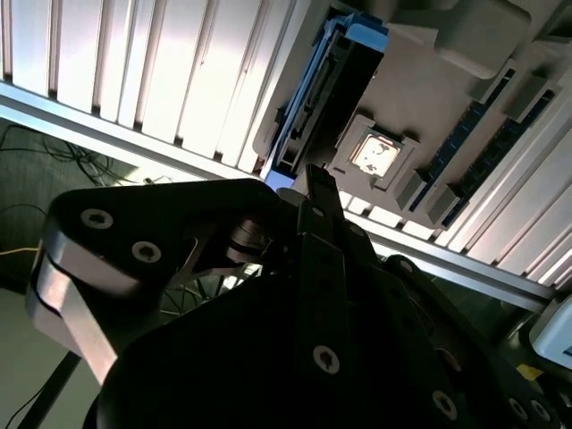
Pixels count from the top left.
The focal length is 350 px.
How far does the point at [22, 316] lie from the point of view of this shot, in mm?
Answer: The point at [22, 316] sits about 1507 mm away.
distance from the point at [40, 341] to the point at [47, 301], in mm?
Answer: Approximately 1736 mm.
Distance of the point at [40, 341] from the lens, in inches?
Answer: It's 56.7 in away.
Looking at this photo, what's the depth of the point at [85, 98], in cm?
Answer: It's 32.1 cm away.
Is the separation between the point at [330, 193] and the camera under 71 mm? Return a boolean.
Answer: False
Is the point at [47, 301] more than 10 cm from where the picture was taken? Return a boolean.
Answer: False
